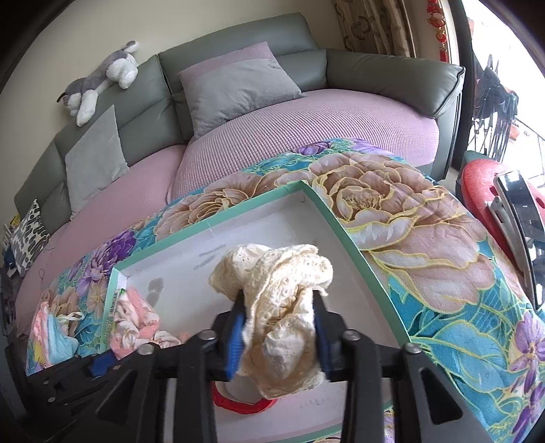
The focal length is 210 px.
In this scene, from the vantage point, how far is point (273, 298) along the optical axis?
97mm

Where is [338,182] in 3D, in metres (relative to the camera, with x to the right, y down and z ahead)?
(0.081, -0.075, 0.256)

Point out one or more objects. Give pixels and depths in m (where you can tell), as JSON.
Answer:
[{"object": "red tape roll", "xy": [238, 404], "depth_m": 0.116}, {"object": "cream lace cloth", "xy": [279, 283]}, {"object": "red stool", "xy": [484, 191]}, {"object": "plush dog", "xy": [102, 82]}]

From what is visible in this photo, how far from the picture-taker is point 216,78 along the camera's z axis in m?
0.562

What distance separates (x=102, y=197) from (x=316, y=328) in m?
0.821

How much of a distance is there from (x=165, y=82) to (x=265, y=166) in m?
0.889

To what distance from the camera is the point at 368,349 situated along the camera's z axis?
0.066m

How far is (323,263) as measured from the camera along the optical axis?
0.396ft

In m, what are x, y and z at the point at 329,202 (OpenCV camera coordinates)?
(0.063, -0.045, 0.240)

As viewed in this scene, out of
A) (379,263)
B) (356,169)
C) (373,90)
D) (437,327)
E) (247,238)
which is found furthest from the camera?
(373,90)

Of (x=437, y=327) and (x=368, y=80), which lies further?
(x=368, y=80)

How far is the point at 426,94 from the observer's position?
15.07 inches

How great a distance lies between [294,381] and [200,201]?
30.5 centimetres

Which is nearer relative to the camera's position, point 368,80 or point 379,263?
point 379,263

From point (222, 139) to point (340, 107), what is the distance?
1.091 feet

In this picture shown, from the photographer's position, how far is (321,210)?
21.1 centimetres

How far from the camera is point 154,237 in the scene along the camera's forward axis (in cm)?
30.1

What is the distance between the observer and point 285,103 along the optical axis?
585 mm
